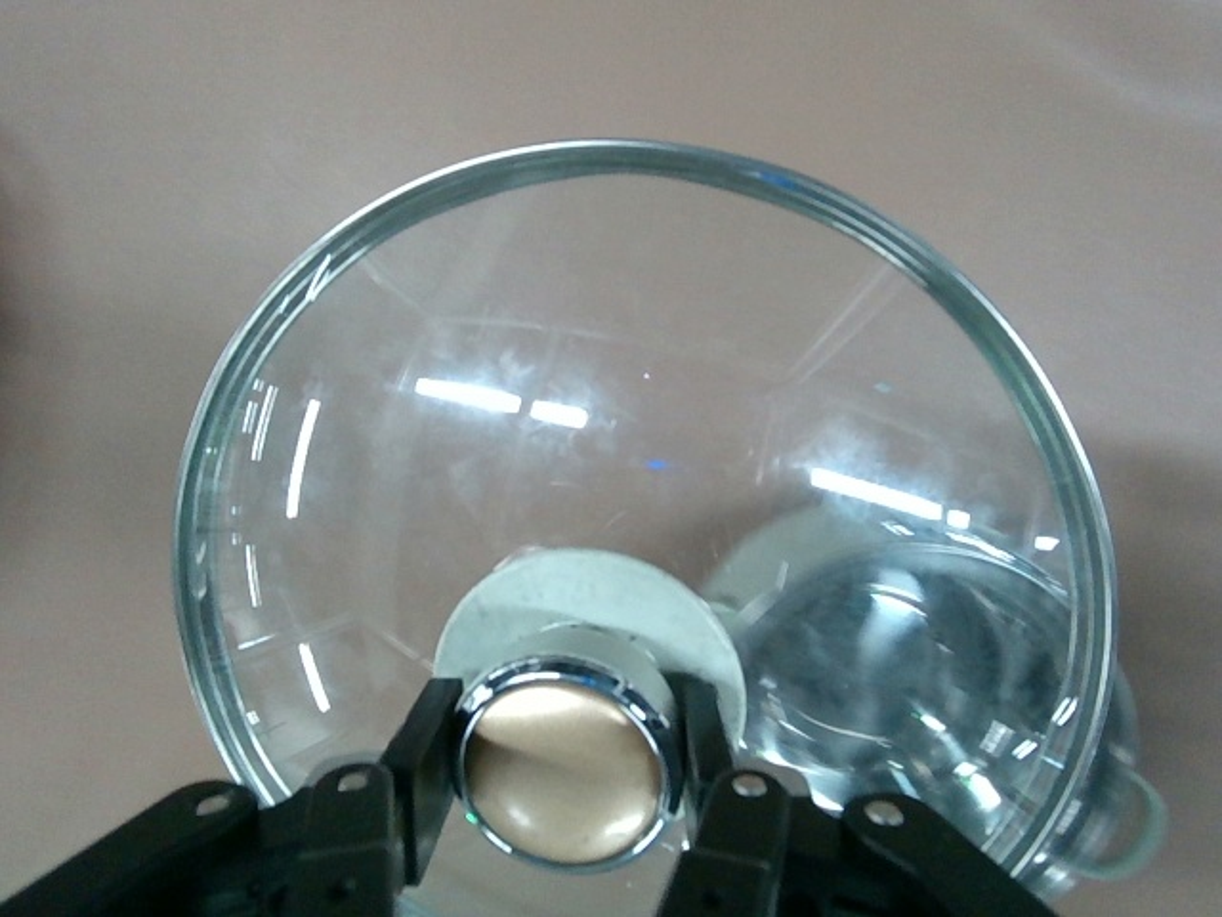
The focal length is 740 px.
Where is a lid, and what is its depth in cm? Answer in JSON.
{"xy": [659, 354], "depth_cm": 44.1}
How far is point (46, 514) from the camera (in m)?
0.574
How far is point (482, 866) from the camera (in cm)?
23.2
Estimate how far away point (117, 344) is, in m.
0.550
